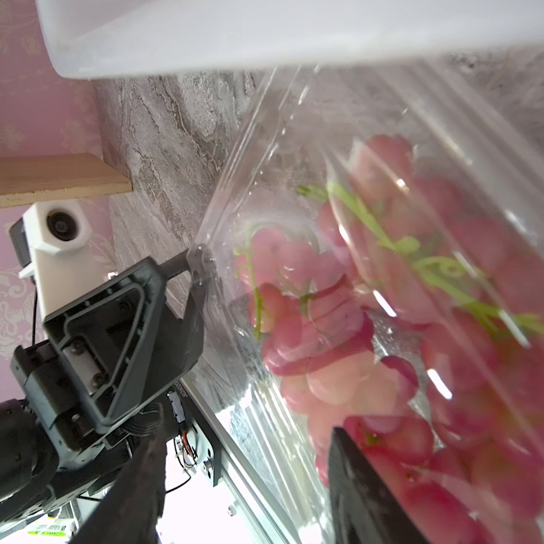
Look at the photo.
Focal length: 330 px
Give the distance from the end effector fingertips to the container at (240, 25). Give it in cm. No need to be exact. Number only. 9
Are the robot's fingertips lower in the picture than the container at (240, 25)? yes
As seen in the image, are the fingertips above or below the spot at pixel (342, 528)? above
